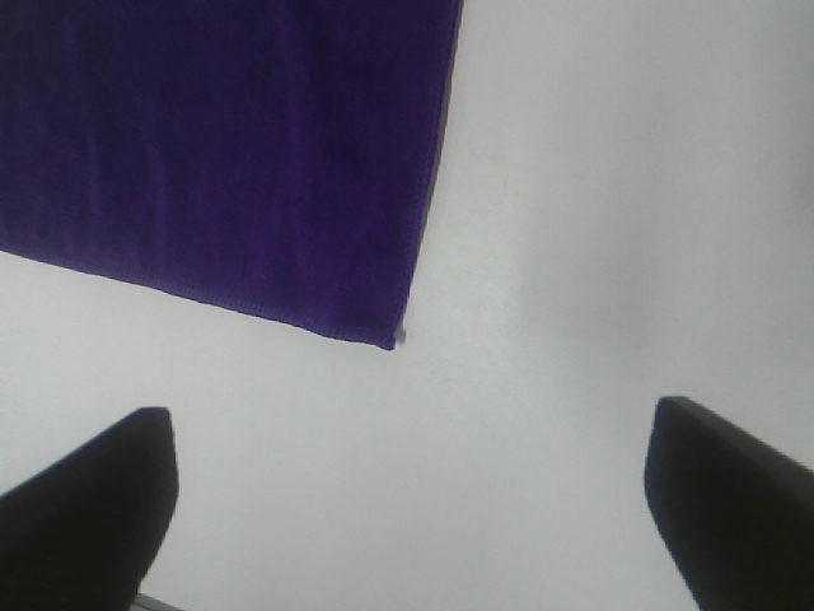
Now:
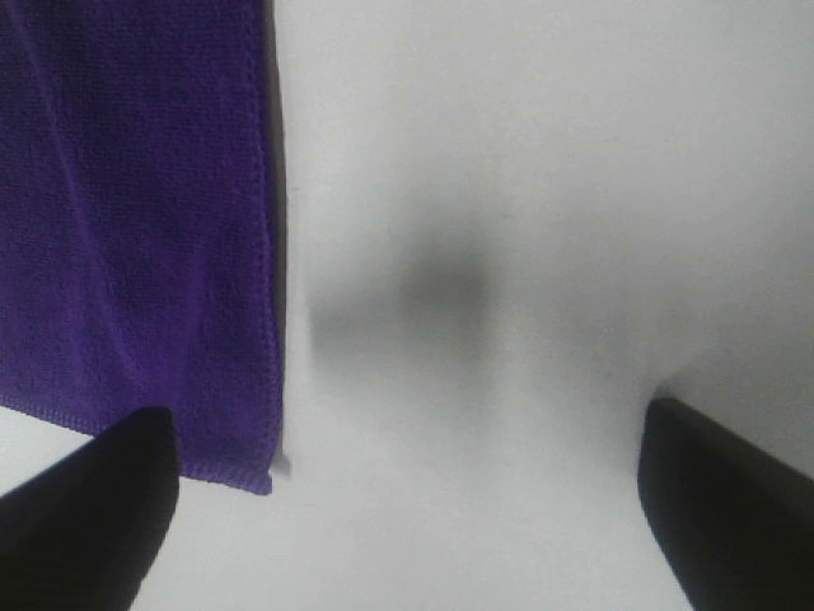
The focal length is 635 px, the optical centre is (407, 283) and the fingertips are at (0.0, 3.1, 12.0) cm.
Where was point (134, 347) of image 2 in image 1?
[310, 251]
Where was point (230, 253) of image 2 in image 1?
[399, 188]
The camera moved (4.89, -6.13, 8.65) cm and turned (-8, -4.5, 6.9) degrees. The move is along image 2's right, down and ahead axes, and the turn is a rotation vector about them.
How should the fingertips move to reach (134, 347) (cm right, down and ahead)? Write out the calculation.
Match in image 1: (310, 251)
Lens distortion: small
Without the rotation = (310, 251) rotated by (8, 4.5, -6.9) degrees = (351, 171)
Parallax in x = 351 - 134 = 217 px
Pixels from centre = 351 - 407 = -56 px
Depth = (focal length * move right - pixels from centre * move ahead) / parallax = (635 * 4.89 - (-56) * 8.65) / 217 = (3105.15 - (-484.4)) / 217 = 3589.55 / 217 = 16.5 cm
Right of the camera = (x - centre x) * depth / focal length = (134 - 407) * 16.5 / 635 = -7.1 cm
Down from the camera = (y - centre y) * depth / focal length = (347 - 283) * 16.5 / 635 = 1.7 cm
Offset = (right, down, depth) - fingertips = (-7.1, 1.7, 16.5) - (0.0, 3.1, 12.0) = (-7.1, -1.4, 4.5) cm
Is that point where the fingertips would close? no
